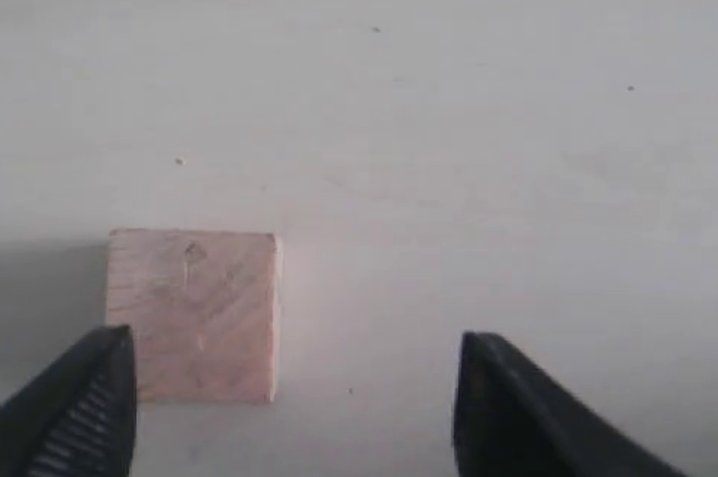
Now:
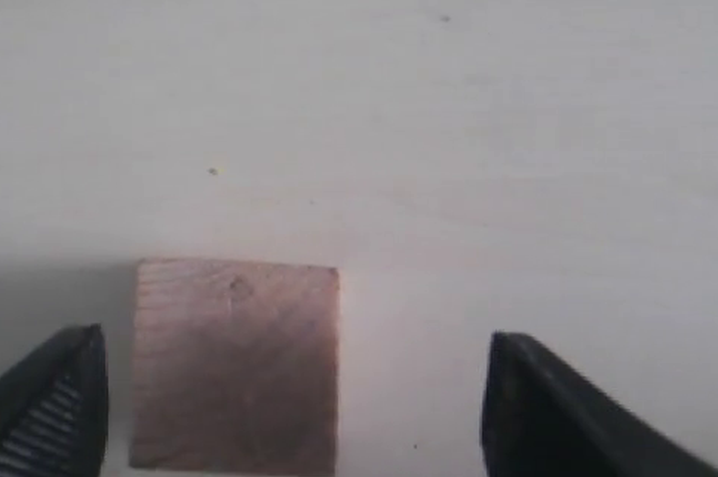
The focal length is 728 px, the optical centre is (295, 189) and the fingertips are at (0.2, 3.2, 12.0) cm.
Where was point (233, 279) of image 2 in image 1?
[188, 245]
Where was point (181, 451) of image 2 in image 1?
[145, 386]
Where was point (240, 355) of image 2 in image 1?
[194, 307]
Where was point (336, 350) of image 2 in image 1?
[272, 299]
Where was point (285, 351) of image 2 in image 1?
[231, 302]
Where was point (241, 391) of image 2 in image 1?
[194, 336]
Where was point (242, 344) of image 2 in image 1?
[196, 297]
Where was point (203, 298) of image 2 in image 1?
[164, 261]
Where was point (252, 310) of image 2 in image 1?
[205, 270]
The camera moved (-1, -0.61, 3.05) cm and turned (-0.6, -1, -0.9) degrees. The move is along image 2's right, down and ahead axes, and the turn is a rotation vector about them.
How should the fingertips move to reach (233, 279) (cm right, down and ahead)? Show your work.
Same point in image 1: (188, 245)
Lens distortion: small
Corrected for the turn = (188, 245) rotated by (0.6, 1, 0.9) degrees = (200, 236)
Shift in y = 236 - 279 = -43 px
Pixels from centre = 236 - 189 = 47 px
Depth = (focal length * move down - pixels from centre * move ahead) / shift = (728 * (-0.61) - 47 * 3.05) / (-43) = (-444.08 - 143.35) / (-43) = -587.43 / (-43) = 13.7 cm
Right of the camera = (x - centre x) * depth / focal length = (233 - 295) * 13.7 / 728 = -1.2 cm
Down from the camera = (y - centre y) * depth / focal length = (279 - 189) * 13.7 / 728 = 1.7 cm
Offset = (right, down, depth) - fingertips = (-1.2, 1.7, 13.7) - (0.2, 3.2, 12.0) = (-1.4, -1.5, 1.7) cm
Between the fingers? no
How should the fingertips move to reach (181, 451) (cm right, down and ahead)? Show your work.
Same point in image 1: (145, 386)
Lens distortion: small
Corrected for the turn = (145, 386) rotated by (0.6, 1, 0.9) degrees = (156, 375)
Shift in y = 375 - 451 = -76 px
Pixels from centre = 375 - 189 = 186 px
Depth = (focal length * move down - pixels from centre * move ahead) / shift = (728 * (-0.61) - 186 * 3.05) / (-76) = (-444.08 - 567.3) / (-76) = -1011.38 / (-76) = 13.3 cm
Right of the camera = (x - centre x) * depth / focal length = (181 - 295) * 13.3 / 728 = -2.1 cm
Down from the camera = (y - centre y) * depth / focal length = (451 - 189) * 13.3 / 728 = 4.8 cm
Offset = (right, down, depth) - fingertips = (-2.1, 4.8, 13.3) - (0.2, 3.2, 12.0) = (-2.3, 1.6, 1.3) cm
Between the fingers? no
